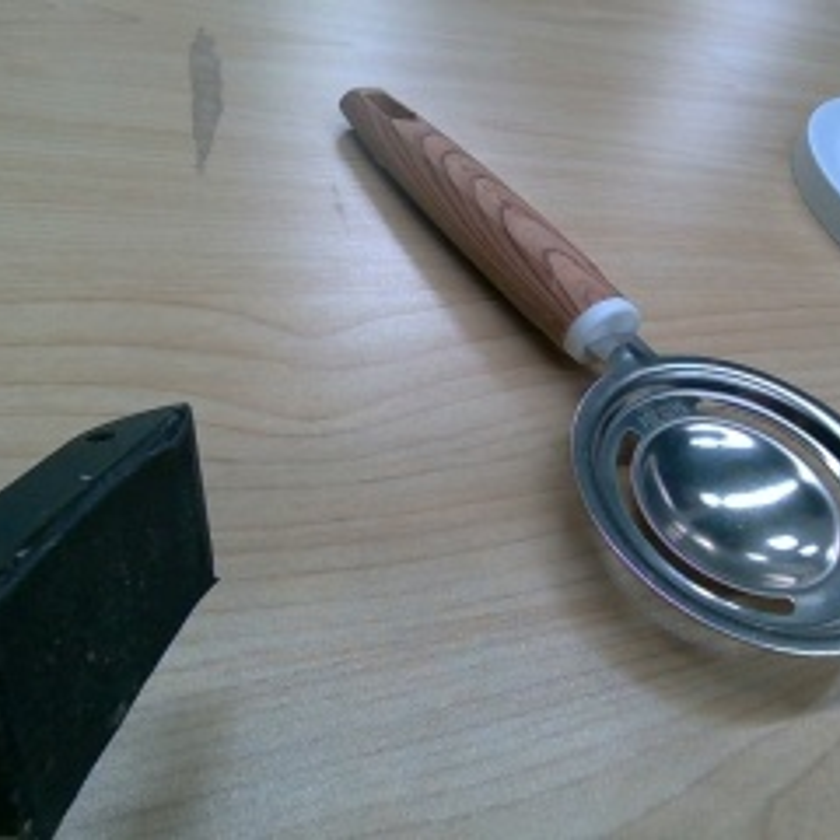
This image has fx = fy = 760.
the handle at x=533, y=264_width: 2 cm
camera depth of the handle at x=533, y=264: 18 cm
